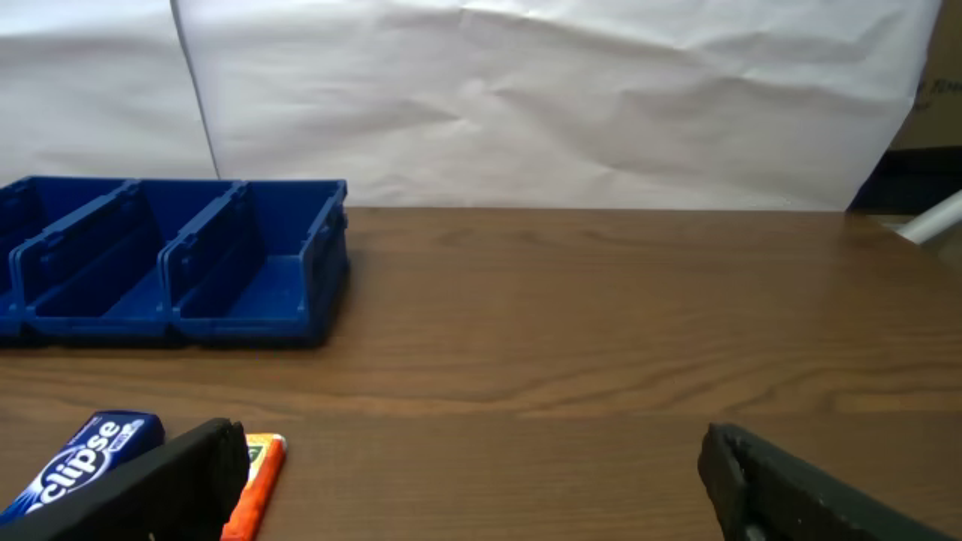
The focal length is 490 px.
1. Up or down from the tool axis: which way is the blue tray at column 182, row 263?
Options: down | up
down
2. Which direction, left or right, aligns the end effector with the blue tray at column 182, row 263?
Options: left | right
left
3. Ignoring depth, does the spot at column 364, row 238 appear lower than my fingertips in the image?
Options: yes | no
no
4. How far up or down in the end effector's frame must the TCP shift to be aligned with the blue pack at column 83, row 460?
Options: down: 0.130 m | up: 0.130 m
down: 0.130 m
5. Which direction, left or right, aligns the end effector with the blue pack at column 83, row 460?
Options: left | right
left
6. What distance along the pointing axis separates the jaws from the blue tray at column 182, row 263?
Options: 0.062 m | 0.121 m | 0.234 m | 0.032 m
0.234 m
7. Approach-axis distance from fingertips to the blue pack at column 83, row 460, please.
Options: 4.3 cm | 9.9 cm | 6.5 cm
9.9 cm
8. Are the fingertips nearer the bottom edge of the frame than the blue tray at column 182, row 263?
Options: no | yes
yes
